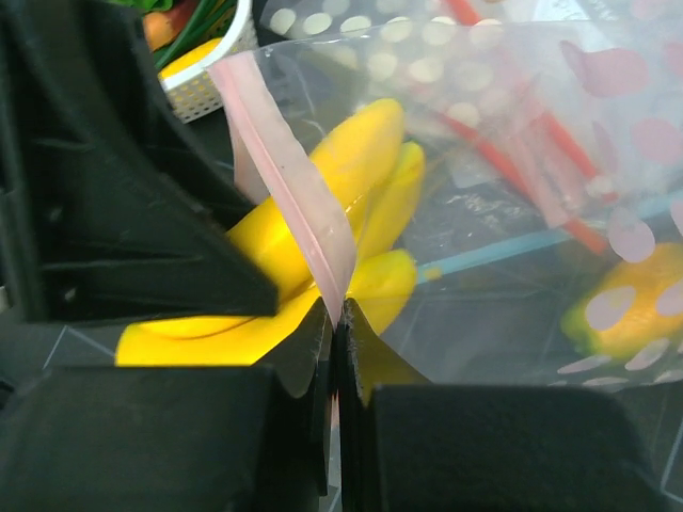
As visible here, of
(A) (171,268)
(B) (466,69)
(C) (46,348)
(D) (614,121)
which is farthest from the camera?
(C) (46,348)

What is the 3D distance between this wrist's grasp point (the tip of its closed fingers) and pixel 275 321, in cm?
3.2

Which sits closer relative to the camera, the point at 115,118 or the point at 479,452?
the point at 479,452

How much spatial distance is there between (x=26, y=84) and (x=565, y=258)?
13.72 inches

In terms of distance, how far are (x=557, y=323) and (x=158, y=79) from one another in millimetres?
313

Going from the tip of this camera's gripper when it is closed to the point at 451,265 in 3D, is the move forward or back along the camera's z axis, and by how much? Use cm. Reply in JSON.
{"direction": "forward", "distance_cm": 20.7}

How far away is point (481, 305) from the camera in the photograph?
0.347 metres

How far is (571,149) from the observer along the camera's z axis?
34.7 centimetres

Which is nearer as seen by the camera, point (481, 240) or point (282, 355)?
point (282, 355)

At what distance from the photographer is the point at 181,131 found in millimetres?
171

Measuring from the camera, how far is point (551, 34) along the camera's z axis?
369 millimetres

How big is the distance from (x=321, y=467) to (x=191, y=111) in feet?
1.321

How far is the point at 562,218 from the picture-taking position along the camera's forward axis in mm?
341

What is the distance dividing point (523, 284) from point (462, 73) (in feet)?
0.649

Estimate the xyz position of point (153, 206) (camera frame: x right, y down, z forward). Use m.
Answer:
(-0.062, -0.016, 0.136)

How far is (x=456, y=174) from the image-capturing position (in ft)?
1.237

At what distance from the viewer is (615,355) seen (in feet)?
0.995

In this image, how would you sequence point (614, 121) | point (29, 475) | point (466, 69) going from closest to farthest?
point (29, 475) < point (614, 121) < point (466, 69)

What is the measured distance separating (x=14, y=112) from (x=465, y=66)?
14.24 inches

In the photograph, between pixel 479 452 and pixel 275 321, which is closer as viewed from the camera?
pixel 479 452

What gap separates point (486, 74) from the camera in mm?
376

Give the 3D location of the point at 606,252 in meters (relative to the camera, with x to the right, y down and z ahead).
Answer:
(0.205, -0.002, 0.322)

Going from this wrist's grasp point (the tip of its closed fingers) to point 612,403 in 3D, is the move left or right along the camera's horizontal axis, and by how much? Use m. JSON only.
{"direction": "right", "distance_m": 0.024}

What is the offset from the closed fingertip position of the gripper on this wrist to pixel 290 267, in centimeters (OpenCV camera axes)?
(-1.7, -1.3, 1.2)

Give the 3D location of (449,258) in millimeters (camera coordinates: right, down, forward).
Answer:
(91, 3, 357)

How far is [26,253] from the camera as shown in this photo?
4.94 inches

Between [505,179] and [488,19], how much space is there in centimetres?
14.8
